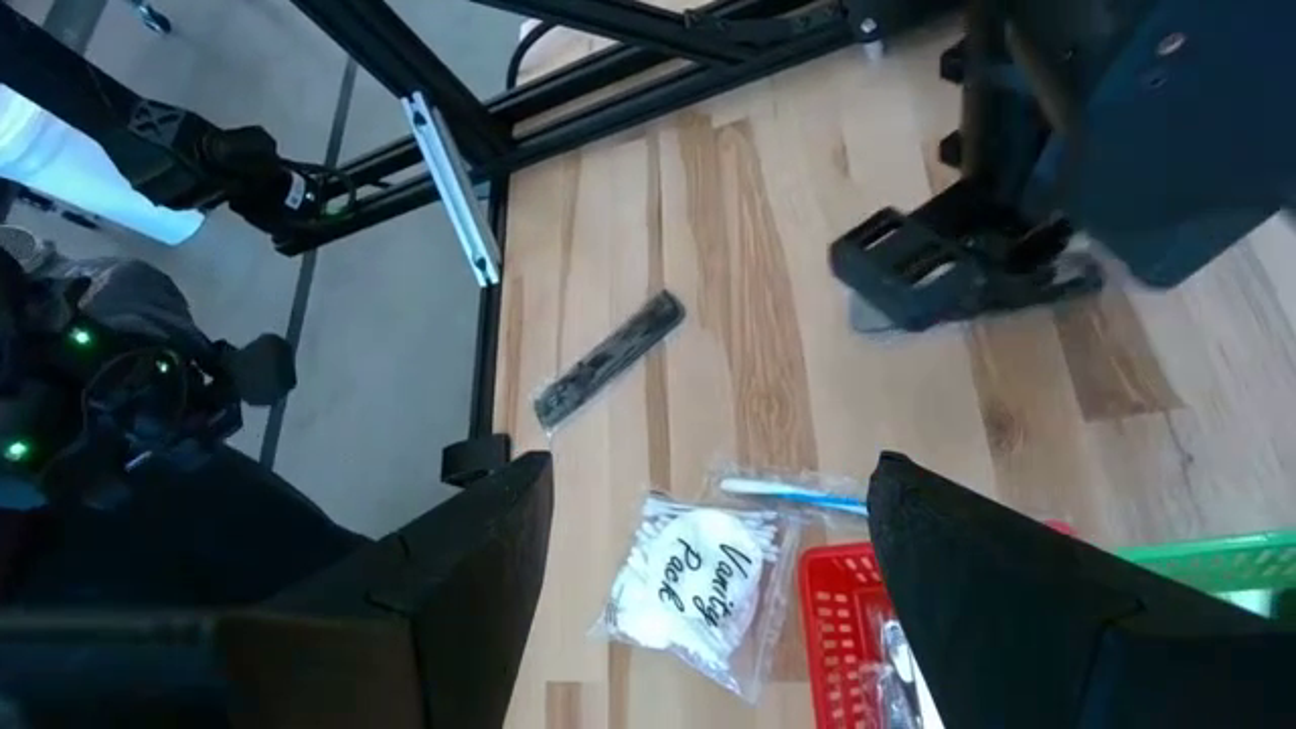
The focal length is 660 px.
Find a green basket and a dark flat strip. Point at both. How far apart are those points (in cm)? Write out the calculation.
Green basket: pixel (1216, 557), depth ≈ 24.2 cm
Dark flat strip: pixel (606, 363), depth ≈ 45.4 cm
Offset across the image ≈ 25.2 cm
Depth offset = 45.4 - 24.2 = 21.2 cm
Distance = √(offset across the image² + depth offset²) = √(25.2² + 21.2²) = 32.9 cm
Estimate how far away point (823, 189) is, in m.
0.425
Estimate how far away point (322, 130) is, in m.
2.405
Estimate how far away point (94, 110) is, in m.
0.510
